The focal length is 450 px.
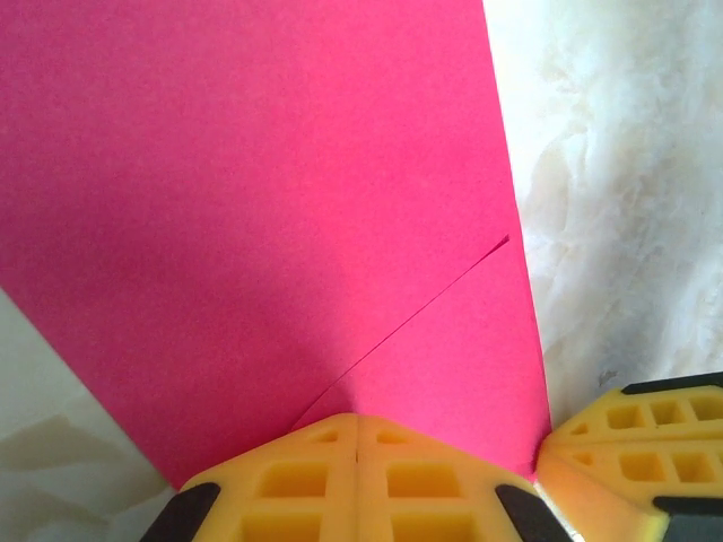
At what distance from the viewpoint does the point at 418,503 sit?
5.9 centimetres

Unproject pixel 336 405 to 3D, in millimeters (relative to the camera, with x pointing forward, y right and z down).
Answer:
(91, -4, 27)

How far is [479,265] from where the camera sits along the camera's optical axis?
0.11 meters

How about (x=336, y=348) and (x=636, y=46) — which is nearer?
(x=336, y=348)

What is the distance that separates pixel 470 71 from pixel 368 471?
0.267ft

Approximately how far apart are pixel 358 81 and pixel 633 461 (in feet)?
0.40

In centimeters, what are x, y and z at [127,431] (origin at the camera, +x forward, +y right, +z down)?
(6.7, -3.5, 2.4)

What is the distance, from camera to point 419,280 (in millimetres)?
98

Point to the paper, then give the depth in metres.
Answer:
(261, 204), 0.073 metres

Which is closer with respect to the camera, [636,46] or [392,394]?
[392,394]

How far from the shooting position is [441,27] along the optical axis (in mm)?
87

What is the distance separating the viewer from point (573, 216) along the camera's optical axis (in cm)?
13.1

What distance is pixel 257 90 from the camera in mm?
68

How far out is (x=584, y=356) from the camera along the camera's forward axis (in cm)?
15.5

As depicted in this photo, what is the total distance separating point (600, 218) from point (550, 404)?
0.06 meters

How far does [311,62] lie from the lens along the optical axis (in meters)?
0.07

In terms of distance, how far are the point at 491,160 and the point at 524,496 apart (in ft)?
0.24

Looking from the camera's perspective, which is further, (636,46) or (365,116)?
(636,46)
